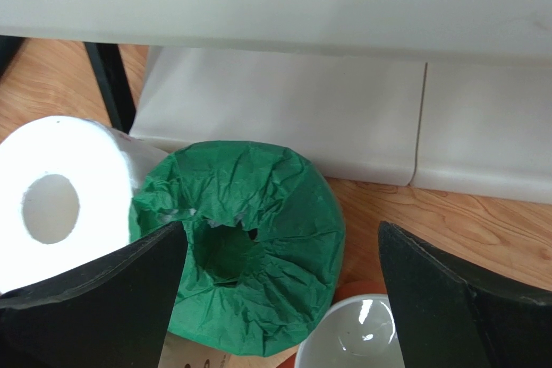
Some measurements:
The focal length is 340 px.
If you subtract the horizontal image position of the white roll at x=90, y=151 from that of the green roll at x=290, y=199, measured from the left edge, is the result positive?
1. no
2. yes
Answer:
2
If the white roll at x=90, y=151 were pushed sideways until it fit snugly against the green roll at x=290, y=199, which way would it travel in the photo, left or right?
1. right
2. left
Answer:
1
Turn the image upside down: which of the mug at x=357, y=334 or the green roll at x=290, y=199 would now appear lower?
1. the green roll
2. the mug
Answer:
1
